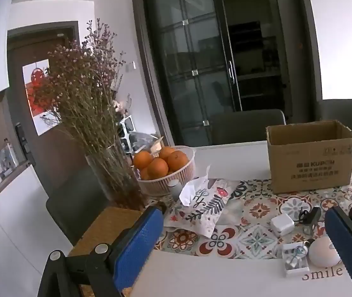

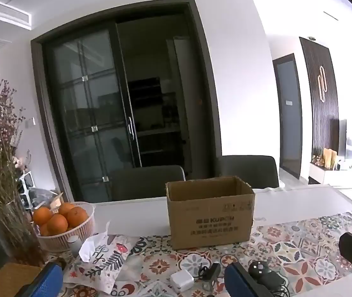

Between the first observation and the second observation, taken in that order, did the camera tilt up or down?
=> up
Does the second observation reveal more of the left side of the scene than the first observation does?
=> no
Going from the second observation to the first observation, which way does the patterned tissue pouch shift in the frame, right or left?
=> right
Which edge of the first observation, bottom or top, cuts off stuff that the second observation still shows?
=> top
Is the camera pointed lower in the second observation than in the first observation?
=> no
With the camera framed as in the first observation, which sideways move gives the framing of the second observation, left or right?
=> right
